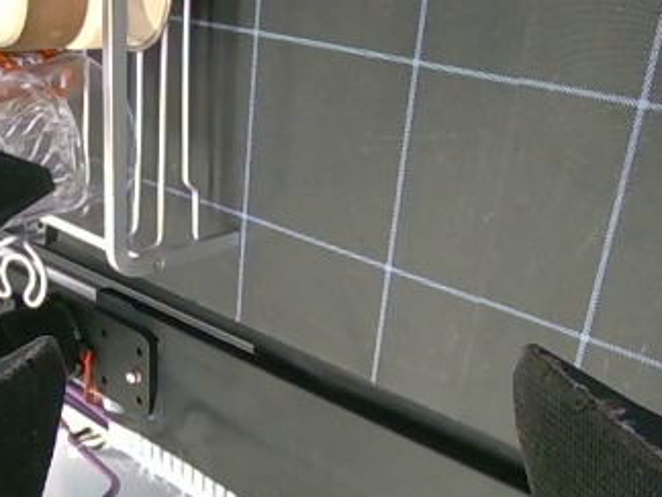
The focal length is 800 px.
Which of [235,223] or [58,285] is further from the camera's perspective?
[58,285]

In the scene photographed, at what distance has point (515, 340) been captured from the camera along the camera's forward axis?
39.5 cm

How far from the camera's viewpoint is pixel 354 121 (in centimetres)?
42.2

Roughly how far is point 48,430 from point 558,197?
0.280 m

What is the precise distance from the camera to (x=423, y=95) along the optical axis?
15.52 inches

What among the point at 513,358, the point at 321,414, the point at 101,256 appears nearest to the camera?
the point at 513,358

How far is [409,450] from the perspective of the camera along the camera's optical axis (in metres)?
0.448

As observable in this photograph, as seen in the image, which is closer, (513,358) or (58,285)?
(513,358)

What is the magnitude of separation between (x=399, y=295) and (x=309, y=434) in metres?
0.119

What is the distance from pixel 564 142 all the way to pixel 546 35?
47 millimetres

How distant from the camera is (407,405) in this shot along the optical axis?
1.470 ft

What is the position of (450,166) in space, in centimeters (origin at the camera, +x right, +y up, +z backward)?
(5.8, 4.0, -39.5)

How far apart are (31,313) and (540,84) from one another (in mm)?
393

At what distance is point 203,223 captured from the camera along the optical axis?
510mm

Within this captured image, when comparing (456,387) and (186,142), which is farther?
(186,142)

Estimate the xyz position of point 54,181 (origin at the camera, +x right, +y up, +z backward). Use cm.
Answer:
(-13.7, 3.3, -39.0)

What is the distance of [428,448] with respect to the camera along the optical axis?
44.0cm

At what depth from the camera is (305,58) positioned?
43.2cm

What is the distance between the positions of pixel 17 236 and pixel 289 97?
8.16 inches

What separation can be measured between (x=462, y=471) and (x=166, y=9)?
0.945 ft

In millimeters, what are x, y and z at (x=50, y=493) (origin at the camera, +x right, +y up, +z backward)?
(-254, -222, -709)

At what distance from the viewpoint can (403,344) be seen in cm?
43.7

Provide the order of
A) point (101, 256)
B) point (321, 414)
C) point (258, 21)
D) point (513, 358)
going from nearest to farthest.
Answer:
point (513, 358) → point (258, 21) → point (321, 414) → point (101, 256)
